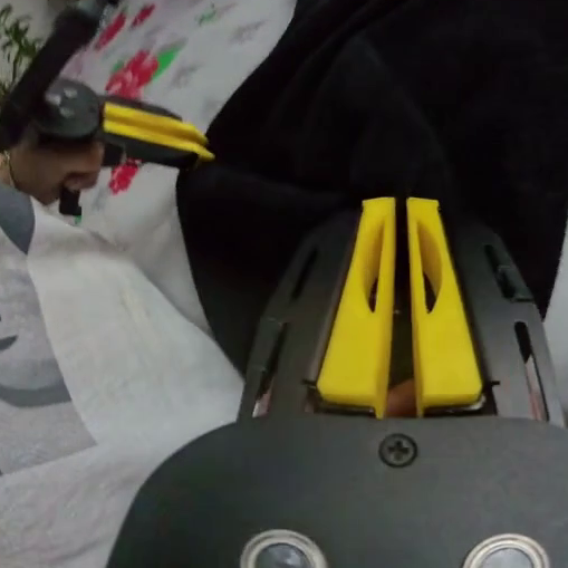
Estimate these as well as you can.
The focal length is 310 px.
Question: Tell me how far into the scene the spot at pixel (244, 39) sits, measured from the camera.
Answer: From the viewpoint of this photo, the spot at pixel (244, 39) is 14.8 inches away.

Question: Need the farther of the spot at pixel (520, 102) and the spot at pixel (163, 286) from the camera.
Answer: Between the spot at pixel (520, 102) and the spot at pixel (163, 286), the object deeper in the scene is the spot at pixel (163, 286).

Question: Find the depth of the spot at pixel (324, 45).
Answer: From the look of it, the spot at pixel (324, 45) is 9.9 inches from the camera.

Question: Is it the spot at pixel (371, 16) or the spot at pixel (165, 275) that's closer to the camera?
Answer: Comparing the spot at pixel (371, 16) and the spot at pixel (165, 275), the smaller distance from the camera belongs to the spot at pixel (371, 16).

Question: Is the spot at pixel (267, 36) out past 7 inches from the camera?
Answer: Yes.

